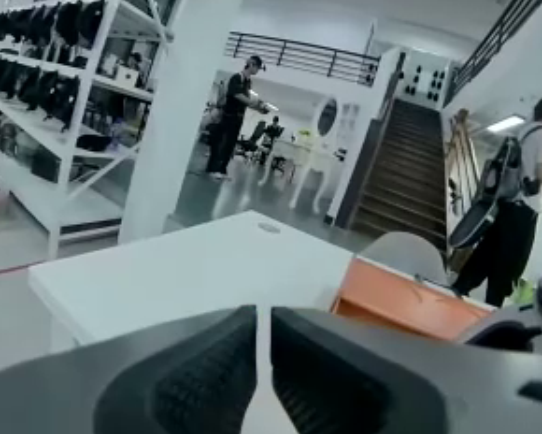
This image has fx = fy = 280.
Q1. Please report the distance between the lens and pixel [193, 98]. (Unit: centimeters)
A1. 157.7 centimeters

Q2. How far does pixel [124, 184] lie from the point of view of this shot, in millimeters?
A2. 2432 millimeters

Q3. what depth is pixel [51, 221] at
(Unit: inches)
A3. 54.3 inches

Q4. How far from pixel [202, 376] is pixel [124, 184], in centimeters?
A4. 272.9 centimeters

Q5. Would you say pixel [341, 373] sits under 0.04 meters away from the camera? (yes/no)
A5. no

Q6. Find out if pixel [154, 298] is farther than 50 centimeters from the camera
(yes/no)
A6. no

